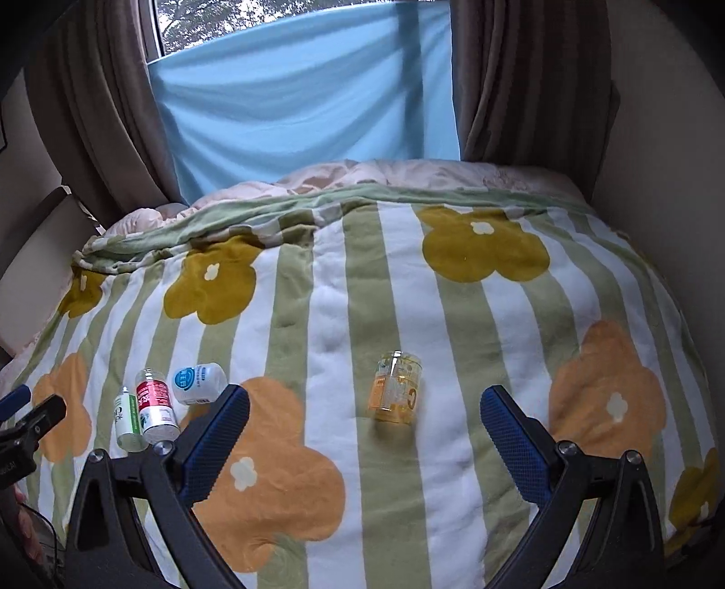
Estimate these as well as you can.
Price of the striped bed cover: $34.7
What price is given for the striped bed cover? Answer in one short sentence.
The price given for the bed cover is $34.7.
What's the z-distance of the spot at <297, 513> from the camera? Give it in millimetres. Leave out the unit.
265
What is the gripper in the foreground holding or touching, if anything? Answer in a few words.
Nothing, its jaws are empty
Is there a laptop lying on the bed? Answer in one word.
No
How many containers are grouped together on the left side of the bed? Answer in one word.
Three
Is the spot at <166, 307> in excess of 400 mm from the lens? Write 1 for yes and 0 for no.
1
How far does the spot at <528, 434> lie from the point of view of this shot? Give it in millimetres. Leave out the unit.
74
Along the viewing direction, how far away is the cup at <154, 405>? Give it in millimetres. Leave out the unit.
321
